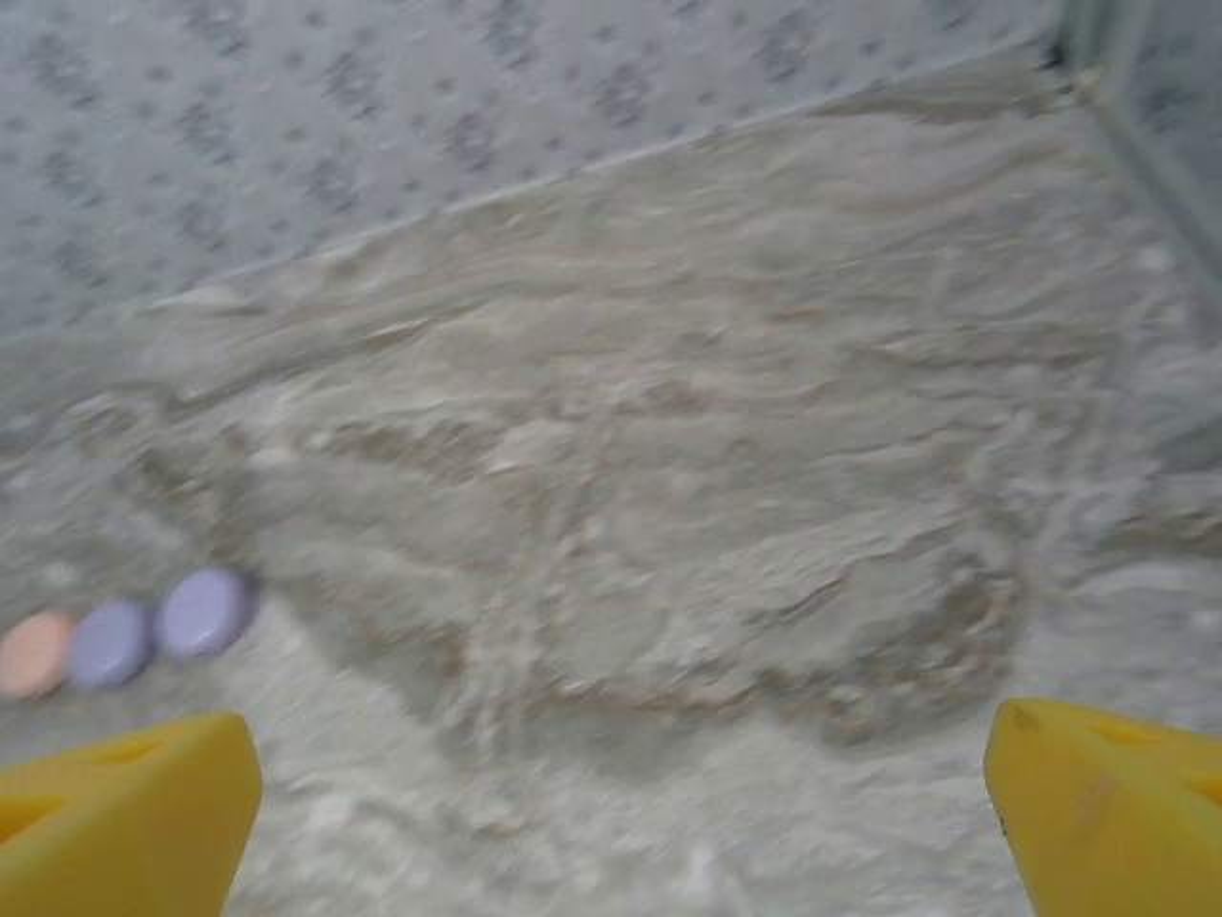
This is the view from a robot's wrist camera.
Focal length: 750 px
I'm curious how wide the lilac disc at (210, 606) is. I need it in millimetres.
51 mm

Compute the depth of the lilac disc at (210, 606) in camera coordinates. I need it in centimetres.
39.8 cm

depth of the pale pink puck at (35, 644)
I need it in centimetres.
41.7 cm

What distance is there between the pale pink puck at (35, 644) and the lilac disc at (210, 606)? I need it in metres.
0.115 m

